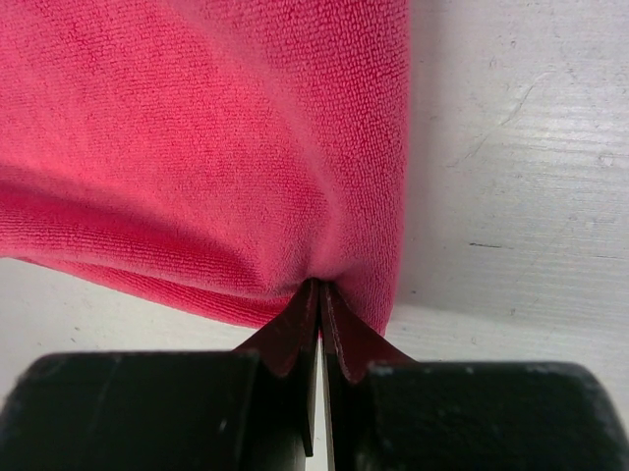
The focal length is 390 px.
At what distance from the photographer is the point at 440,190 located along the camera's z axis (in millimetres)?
120

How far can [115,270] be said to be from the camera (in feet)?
0.523

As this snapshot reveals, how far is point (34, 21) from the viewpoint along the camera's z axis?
0.115m

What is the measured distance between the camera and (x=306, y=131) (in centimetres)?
11.0

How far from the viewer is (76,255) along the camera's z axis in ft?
0.488

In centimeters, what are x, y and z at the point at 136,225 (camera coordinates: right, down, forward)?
(-7.1, -0.6, 14.6)

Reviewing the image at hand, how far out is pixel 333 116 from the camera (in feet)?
0.342

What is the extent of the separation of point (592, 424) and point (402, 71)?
0.090 metres

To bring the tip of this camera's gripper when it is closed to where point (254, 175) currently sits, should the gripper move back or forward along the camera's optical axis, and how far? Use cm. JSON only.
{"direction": "back", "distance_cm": 2.4}

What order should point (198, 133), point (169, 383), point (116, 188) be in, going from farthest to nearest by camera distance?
point (116, 188) > point (198, 133) > point (169, 383)

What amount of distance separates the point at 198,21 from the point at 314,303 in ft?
0.279

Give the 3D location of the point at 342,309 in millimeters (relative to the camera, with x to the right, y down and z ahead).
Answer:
(6, 19, 108)

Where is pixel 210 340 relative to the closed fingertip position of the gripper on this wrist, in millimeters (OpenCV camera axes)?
(-56, 33, 48)

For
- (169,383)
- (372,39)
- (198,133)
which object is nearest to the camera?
(169,383)

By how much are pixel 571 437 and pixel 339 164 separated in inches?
3.57

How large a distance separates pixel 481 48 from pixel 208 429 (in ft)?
0.342

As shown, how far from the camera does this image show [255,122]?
11.7cm

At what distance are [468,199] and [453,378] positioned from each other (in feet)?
0.314

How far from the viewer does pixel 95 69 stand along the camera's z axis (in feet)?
0.389

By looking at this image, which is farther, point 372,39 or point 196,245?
point 196,245

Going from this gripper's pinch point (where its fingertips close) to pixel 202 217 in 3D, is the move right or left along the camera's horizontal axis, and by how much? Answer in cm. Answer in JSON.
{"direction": "left", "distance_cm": 4.2}

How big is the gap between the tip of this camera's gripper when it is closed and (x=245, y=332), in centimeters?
5.6

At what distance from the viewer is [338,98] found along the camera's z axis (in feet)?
0.332

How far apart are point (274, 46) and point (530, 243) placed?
95 millimetres

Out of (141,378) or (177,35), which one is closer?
(141,378)

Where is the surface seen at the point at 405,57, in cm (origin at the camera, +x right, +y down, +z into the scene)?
(2.1, -4.7, 9.8)

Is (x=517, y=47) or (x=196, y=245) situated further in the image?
(x=196, y=245)
